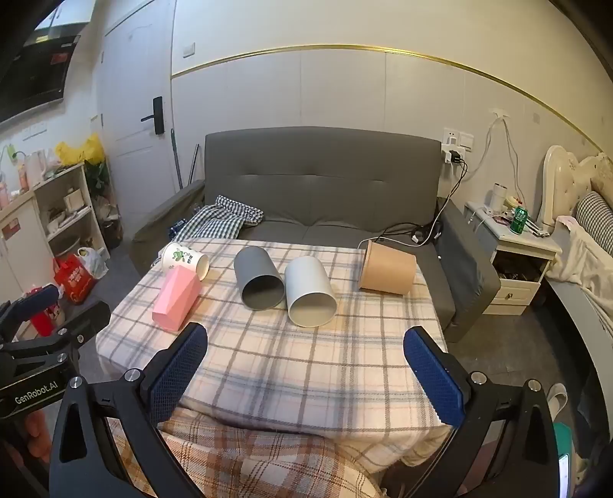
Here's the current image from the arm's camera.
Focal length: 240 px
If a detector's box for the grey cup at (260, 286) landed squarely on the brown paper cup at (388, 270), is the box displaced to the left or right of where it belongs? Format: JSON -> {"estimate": "right"}
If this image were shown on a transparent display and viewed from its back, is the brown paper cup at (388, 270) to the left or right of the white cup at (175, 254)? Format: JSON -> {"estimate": "left"}
